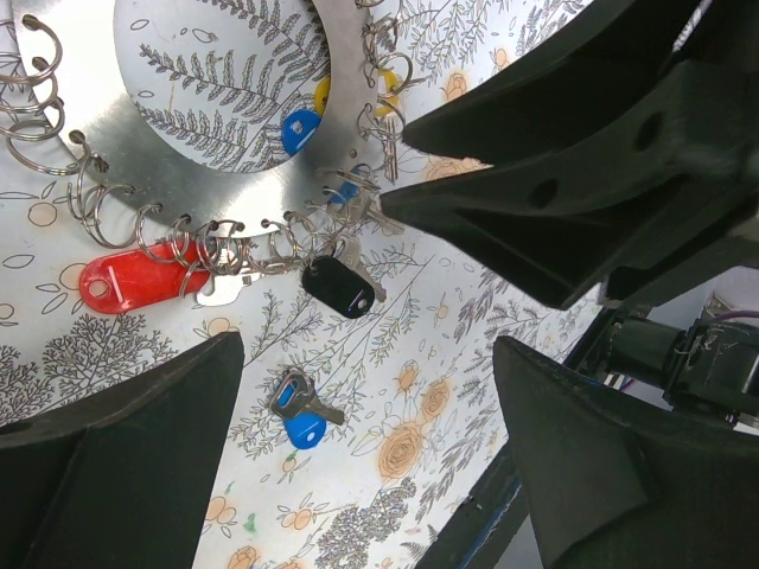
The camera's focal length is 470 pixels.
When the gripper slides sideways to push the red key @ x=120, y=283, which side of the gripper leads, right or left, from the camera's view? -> left
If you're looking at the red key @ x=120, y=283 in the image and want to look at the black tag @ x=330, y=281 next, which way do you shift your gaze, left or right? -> right
